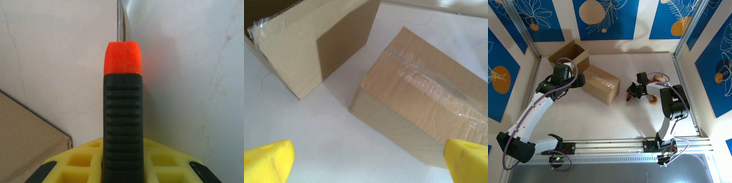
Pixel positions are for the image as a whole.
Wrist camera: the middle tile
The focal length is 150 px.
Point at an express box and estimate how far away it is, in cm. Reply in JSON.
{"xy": [423, 99], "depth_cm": 20.5}
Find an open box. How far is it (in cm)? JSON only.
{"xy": [308, 49], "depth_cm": 21.1}
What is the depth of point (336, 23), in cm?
21.7
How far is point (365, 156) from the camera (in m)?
0.322
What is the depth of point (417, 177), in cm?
32.8
